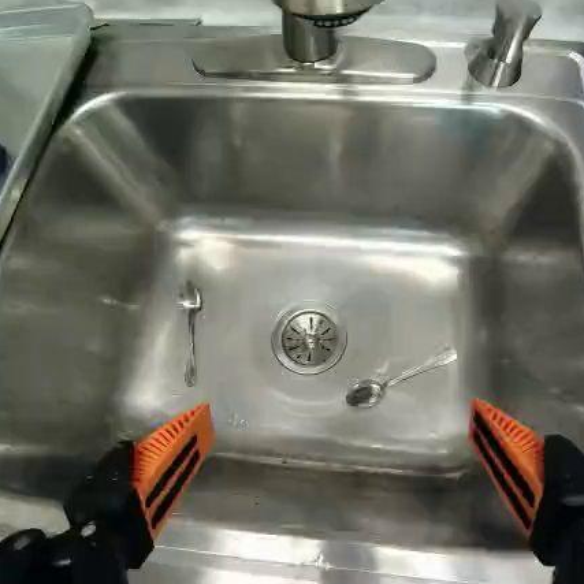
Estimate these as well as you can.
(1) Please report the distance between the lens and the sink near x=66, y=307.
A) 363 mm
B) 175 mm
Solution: A
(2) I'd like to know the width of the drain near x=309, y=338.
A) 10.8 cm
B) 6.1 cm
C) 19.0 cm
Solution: A
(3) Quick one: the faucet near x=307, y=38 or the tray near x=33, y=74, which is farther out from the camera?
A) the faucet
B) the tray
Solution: B
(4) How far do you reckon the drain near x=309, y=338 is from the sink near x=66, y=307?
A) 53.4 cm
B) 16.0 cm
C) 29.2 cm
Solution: C
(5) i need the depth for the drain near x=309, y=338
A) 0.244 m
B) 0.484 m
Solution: B
